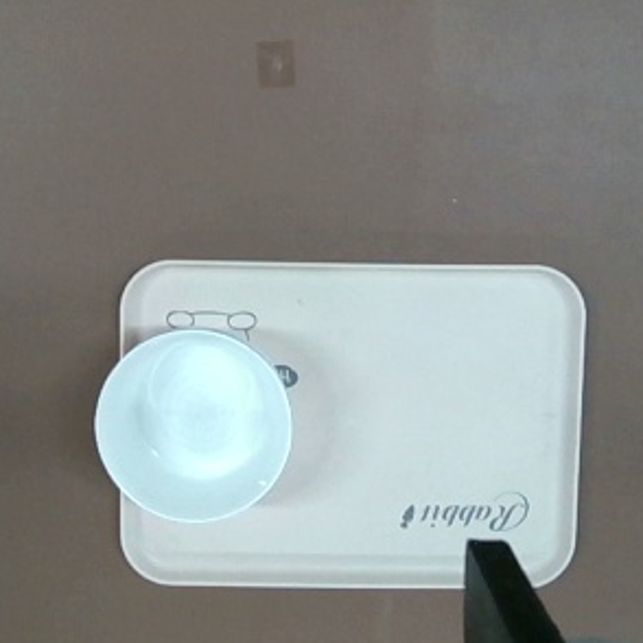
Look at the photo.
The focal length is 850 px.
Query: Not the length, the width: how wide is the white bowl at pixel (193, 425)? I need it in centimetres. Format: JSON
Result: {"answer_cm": 11.7}
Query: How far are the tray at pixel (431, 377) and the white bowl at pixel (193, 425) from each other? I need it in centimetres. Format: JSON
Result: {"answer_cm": 16.1}
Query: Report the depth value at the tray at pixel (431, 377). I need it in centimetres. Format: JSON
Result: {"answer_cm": 56.6}
